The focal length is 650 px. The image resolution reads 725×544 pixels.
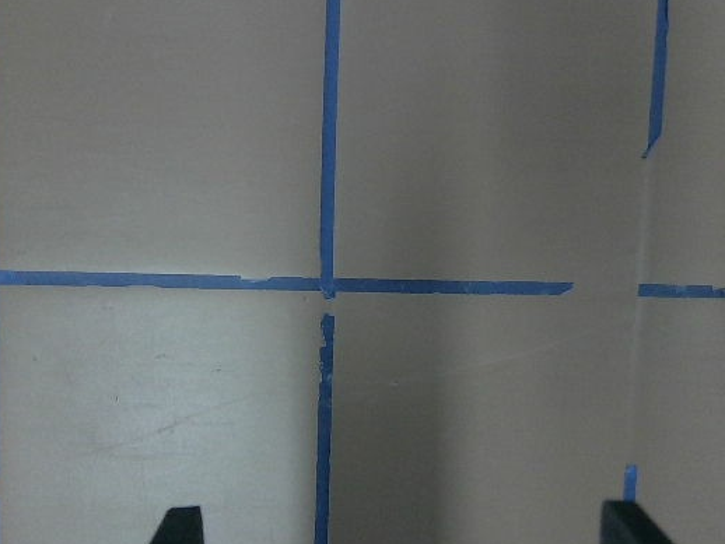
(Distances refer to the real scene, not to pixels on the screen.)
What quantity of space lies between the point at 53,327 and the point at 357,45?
0.300 meters

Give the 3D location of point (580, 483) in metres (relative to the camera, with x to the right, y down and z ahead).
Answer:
(0.170, 0.165, 0.507)

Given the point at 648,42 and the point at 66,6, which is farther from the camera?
the point at 648,42

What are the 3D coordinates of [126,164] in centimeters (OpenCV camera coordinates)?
(-16.9, -7.7, 46.2)

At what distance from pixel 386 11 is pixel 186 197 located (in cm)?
19.7

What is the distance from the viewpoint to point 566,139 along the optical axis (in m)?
0.490

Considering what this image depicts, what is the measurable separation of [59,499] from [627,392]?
437mm

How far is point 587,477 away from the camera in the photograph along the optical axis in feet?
1.664

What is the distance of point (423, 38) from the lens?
0.476m

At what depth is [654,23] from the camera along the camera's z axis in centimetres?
49.1

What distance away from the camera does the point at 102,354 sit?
1.536ft

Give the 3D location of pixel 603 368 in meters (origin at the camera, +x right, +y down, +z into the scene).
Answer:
(0.186, 0.075, 0.503)

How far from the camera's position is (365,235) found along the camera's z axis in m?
0.481

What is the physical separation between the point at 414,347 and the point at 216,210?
7.03 inches

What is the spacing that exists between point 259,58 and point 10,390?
0.987 feet

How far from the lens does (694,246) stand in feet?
1.655

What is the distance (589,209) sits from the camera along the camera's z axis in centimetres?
49.5

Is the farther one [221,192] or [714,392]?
[714,392]

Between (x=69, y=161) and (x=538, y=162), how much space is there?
13.41 inches

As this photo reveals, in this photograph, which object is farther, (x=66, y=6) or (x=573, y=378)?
(x=573, y=378)

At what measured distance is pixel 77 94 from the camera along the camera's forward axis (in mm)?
456
